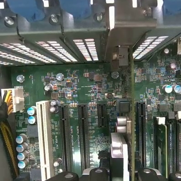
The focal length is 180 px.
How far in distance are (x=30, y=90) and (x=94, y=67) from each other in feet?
0.238

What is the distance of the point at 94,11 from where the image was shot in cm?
8.2

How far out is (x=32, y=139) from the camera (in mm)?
199

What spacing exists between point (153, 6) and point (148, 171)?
0.297 feet

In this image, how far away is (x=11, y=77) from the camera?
0.670 feet

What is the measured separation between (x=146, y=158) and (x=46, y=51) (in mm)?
148

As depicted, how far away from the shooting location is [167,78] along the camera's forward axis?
18.6cm

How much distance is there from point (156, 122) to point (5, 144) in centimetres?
15.6

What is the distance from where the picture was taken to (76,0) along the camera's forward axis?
0.072 m

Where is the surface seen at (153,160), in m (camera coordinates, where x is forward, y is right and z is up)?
(0.189, 0.069, -0.078)

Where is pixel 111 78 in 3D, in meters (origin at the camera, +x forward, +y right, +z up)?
(0.192, 0.023, 0.013)

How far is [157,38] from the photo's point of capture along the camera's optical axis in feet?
0.323

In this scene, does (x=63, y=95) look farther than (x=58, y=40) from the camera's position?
Yes

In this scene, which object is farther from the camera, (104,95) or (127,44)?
(104,95)

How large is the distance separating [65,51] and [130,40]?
0.049 m

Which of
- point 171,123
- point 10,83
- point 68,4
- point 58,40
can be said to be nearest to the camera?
point 68,4

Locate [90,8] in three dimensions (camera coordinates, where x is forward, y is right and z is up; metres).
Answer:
(0.077, 0.000, 0.034)

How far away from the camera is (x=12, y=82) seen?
0.659 ft

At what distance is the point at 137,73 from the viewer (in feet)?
0.621

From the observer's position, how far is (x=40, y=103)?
0.184 m

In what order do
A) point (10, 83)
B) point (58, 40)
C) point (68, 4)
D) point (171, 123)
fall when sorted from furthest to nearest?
1. point (10, 83)
2. point (171, 123)
3. point (58, 40)
4. point (68, 4)

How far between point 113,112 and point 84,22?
0.124m

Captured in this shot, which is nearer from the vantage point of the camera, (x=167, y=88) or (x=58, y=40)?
(x=58, y=40)
